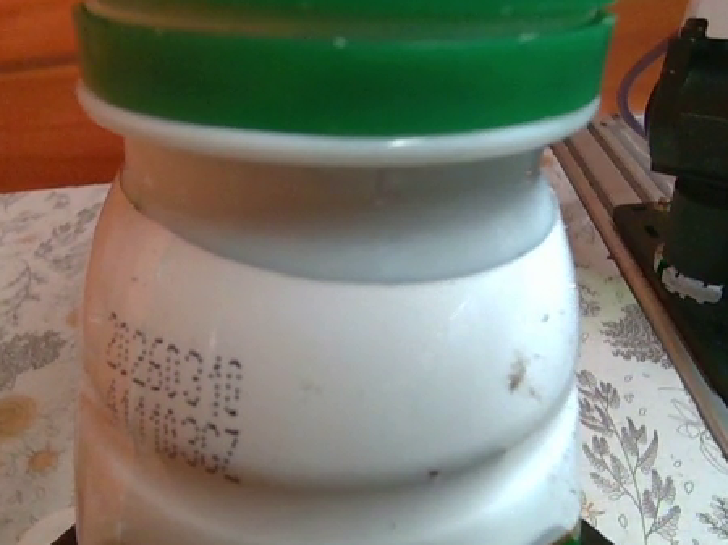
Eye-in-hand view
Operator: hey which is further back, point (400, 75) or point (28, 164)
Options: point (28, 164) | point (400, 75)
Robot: point (28, 164)
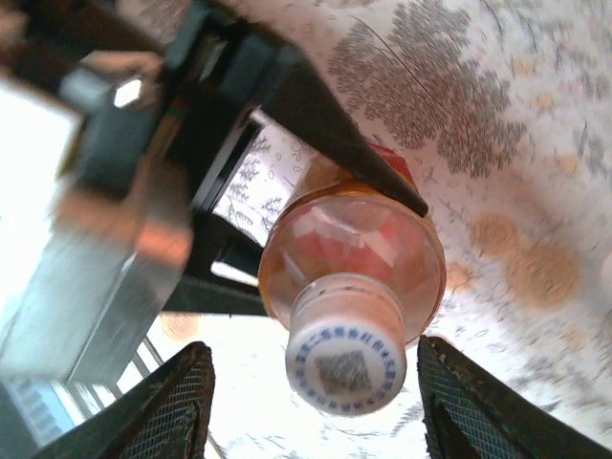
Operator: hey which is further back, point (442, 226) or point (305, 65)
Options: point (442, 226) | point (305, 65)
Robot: point (442, 226)
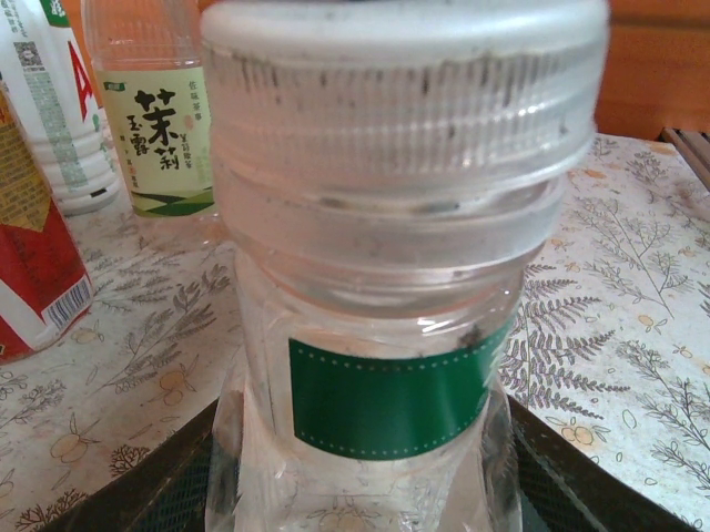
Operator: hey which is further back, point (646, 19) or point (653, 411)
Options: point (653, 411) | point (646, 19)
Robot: point (646, 19)
